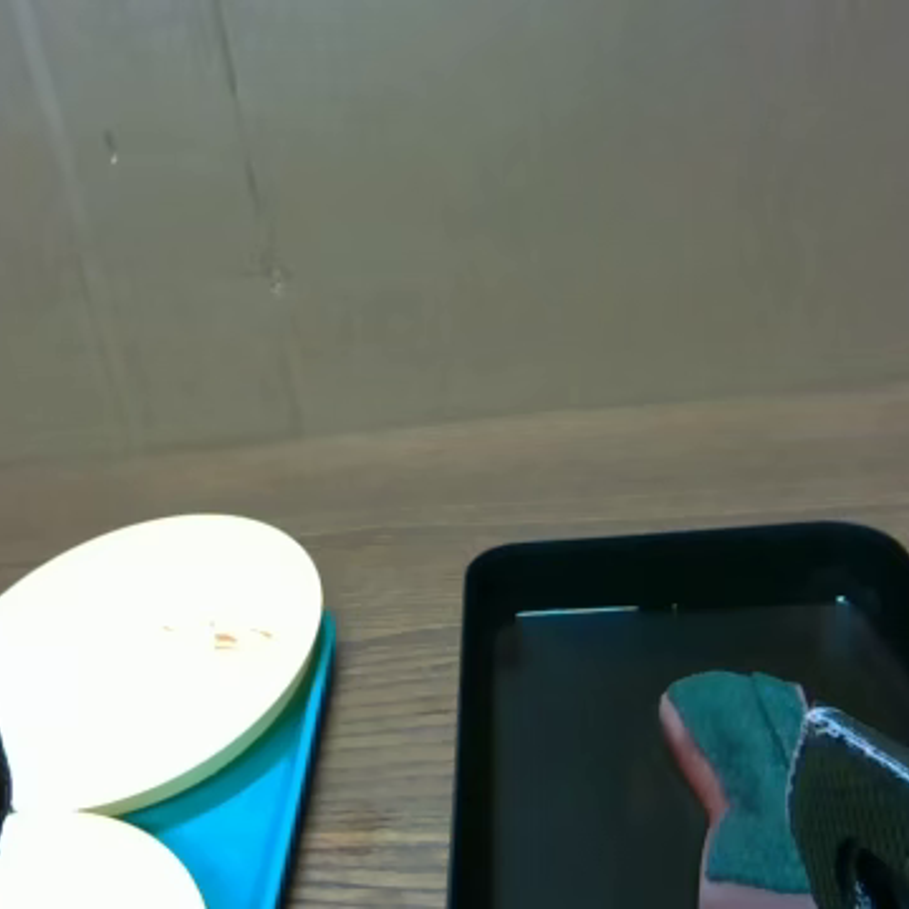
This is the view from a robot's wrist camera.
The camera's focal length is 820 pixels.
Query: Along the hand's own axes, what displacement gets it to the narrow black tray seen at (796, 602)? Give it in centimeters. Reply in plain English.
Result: You'd move 18.4 centimeters right, 14.8 centimeters down and 24.3 centimeters forward.
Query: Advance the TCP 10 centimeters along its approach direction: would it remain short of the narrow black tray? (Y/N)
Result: Y
